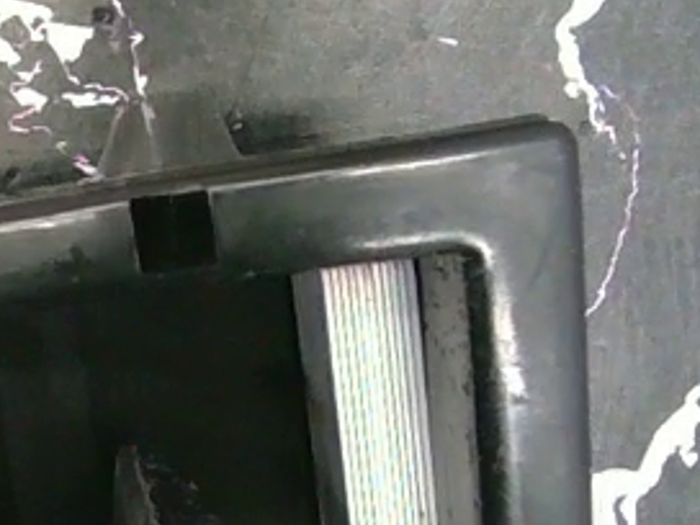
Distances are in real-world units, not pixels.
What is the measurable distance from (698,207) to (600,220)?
1.5cm

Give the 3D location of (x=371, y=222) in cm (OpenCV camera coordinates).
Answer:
(0.1, -0.4, 10.6)

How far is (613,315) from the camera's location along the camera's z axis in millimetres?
191

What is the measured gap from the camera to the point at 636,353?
0.634 ft

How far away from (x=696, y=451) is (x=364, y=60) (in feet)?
0.278

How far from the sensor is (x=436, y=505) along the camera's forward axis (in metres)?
0.135

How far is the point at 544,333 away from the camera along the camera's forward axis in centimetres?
11.2

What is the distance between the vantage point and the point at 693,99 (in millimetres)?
185

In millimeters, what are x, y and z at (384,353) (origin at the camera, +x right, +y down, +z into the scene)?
(3, 11, 134)

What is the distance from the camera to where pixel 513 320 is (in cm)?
11.1

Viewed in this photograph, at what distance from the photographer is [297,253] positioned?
10.6 cm

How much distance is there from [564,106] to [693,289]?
3.6cm

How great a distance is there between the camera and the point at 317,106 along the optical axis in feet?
0.576

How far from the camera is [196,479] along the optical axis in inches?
5.76

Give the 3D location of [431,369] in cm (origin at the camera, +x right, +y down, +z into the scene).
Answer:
(0.8, 1.2, 12.8)
